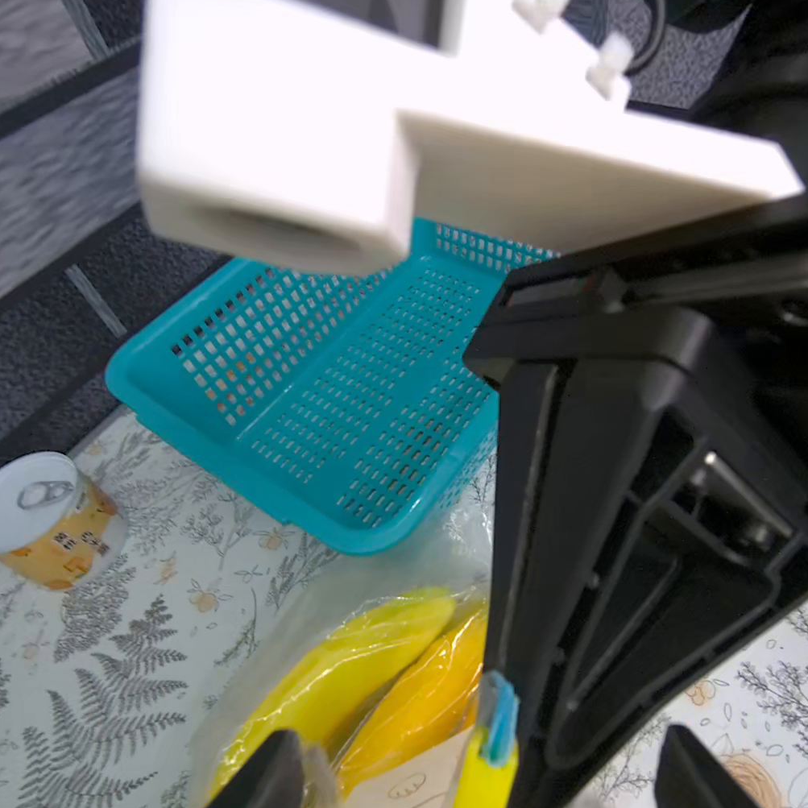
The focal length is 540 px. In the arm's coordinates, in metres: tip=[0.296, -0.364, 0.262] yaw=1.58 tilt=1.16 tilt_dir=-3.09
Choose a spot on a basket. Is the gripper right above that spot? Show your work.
Basket: pixel (325, 400)
Spot straight below the gripper: (471, 752)
Error right in the image ≈ -0.149 m
Error up in the image ≈ 0.307 m
Image right, in the arm's axes = (cos(yaw), sin(yaw)) = (cos(1.58), sin(1.58)) = (-0.009, 1.000)
Image up, in the arm's axes = (-sin(yaw), cos(yaw)) = (-1.000, -0.009)
Move = error right × image right + error up × image up = -0.149 × (-0.009, 1.000) + 0.307 × (-1.000, -0.009) = (-0.306, -0.152) m
New position = tip + move = (0.296, -0.364) + (-0.306, -0.152) = (-0.010, -0.516) m
Length of the move = √((-0.306)² + (-0.152)²) = 0.342 m
Lined up (within 0.02 m)? 0.342 ≥ 0.02, so no
